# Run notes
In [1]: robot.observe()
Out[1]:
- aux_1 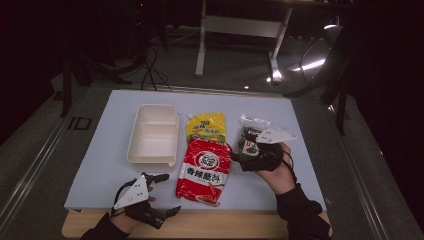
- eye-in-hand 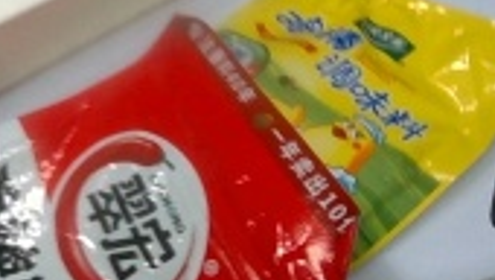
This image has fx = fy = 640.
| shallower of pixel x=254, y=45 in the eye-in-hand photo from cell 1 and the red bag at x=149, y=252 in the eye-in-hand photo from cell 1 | the red bag at x=149, y=252 in the eye-in-hand photo from cell 1 |
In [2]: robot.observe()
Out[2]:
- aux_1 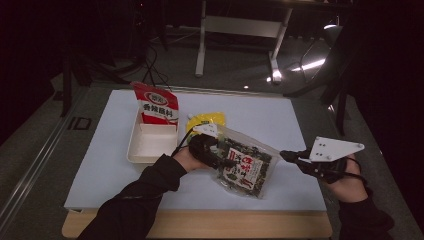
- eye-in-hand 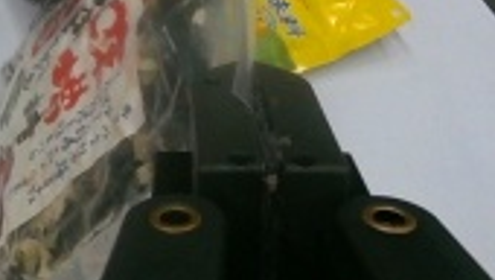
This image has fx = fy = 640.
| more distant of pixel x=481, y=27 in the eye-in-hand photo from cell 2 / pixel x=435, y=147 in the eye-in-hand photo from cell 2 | pixel x=481, y=27 in the eye-in-hand photo from cell 2 |
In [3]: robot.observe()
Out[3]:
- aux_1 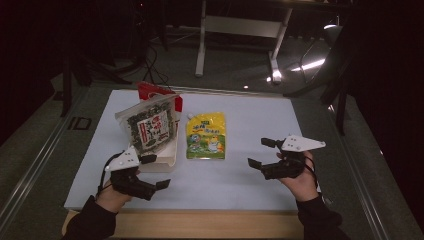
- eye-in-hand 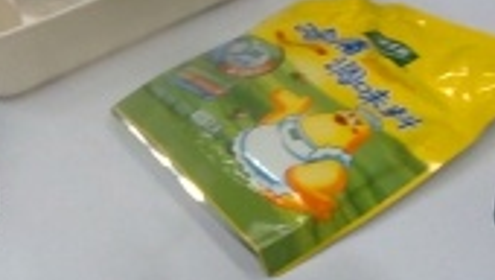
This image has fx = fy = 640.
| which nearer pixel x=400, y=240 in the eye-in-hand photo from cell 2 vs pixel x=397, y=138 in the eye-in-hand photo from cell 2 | pixel x=400, y=240 in the eye-in-hand photo from cell 2 |
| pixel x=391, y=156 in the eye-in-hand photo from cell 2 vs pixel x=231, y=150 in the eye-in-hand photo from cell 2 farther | pixel x=391, y=156 in the eye-in-hand photo from cell 2 |
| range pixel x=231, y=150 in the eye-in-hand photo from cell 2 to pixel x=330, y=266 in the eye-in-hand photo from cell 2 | 0.019 meters |
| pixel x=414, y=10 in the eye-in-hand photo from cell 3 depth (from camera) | 0.413 meters |
